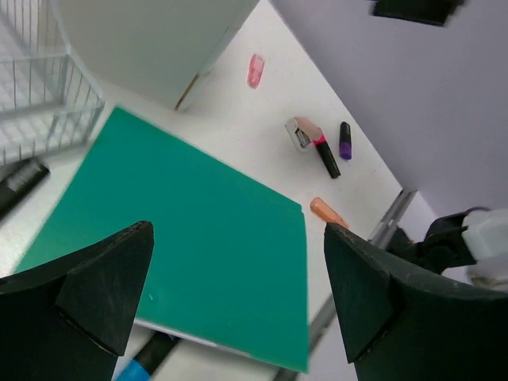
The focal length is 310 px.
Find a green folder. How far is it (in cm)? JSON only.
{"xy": [226, 283], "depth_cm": 35.5}
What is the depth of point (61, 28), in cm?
28.7
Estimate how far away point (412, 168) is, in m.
0.78
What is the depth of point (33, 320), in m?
0.07
